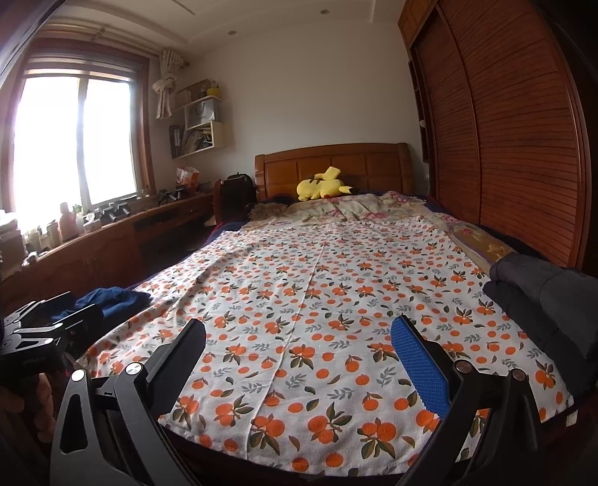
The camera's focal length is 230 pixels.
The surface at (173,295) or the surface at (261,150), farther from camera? surface at (261,150)
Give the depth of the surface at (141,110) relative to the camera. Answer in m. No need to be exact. 1.5
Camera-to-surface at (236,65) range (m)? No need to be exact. 1.8
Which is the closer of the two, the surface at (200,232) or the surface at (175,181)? surface at (200,232)
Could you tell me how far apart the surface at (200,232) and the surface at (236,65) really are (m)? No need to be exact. 1.9
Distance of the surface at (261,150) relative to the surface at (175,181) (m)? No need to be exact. 1.0
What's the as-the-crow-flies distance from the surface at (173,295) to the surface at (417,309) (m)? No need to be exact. 0.7
